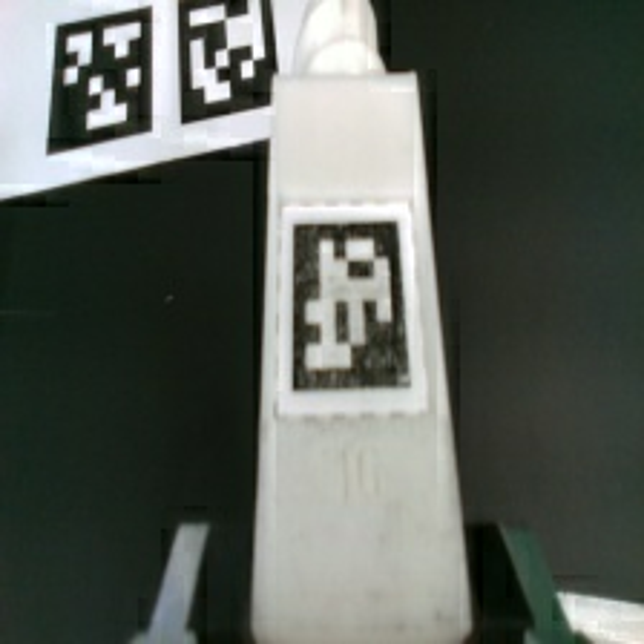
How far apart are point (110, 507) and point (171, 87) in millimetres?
116

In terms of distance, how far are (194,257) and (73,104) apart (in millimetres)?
81

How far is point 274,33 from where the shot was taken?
232mm

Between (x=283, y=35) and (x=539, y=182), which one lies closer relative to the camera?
(x=539, y=182)

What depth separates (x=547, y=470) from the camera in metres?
0.170

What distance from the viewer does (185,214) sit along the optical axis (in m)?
0.201

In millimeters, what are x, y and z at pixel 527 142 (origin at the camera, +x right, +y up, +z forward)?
(94, 46, 213)

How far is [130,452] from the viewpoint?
0.564 feet

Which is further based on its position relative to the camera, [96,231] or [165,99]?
[165,99]

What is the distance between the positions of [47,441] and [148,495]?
0.042m

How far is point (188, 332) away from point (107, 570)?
0.057 metres

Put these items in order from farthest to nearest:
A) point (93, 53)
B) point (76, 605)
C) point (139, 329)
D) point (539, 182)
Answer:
point (93, 53) > point (539, 182) > point (139, 329) > point (76, 605)

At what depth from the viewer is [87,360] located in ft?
0.598

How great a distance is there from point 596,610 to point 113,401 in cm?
18.1

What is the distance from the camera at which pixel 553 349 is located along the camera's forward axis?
184 millimetres

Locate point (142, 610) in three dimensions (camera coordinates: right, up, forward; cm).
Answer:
(-6.3, -5.7, 15.6)

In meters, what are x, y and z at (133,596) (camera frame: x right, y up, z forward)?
(-0.067, -0.054, 0.158)

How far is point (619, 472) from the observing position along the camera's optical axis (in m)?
0.170

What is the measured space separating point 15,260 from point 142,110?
6.6 centimetres

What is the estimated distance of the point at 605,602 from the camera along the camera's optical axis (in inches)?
6.19

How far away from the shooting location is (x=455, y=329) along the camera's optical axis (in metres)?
0.186

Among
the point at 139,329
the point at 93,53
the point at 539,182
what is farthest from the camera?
the point at 93,53

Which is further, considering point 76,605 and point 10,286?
point 10,286
